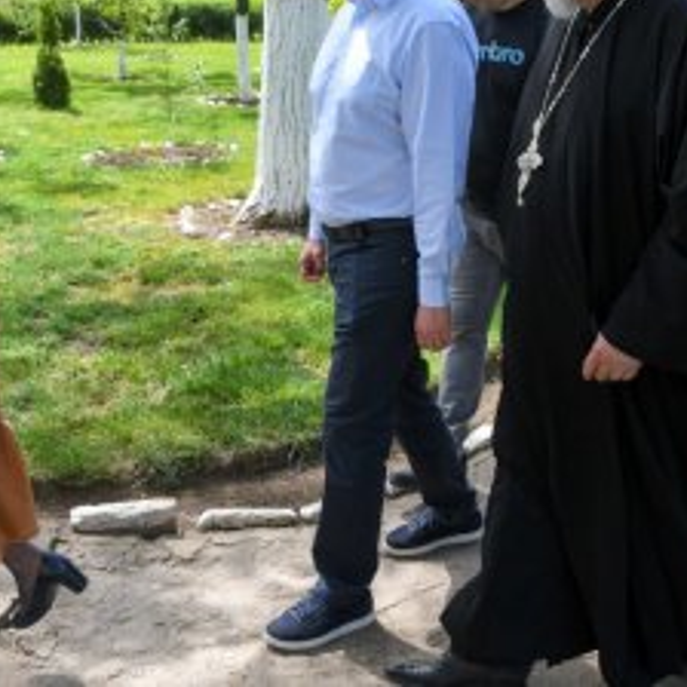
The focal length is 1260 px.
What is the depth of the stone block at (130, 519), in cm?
427.3
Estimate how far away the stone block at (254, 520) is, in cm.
432.4
